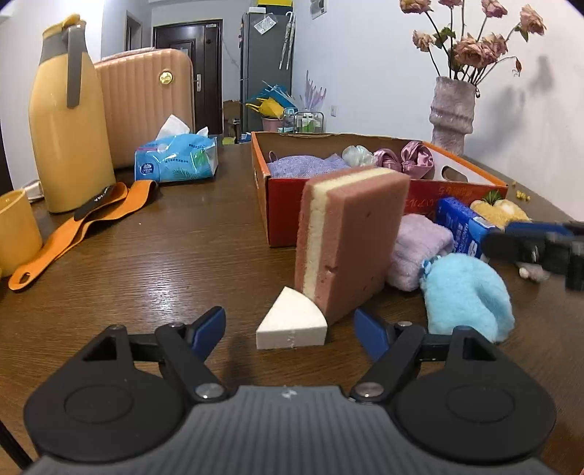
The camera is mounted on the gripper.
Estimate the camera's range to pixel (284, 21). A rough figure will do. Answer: 227 centimeters.
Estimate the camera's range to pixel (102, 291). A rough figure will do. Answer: 20 centimeters.
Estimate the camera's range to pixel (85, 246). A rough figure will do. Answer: 25 centimeters.
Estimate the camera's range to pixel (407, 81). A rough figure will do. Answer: 104 centimeters.
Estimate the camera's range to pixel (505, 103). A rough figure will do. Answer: 57 centimeters.
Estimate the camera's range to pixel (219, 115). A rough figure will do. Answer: 422 centimeters.
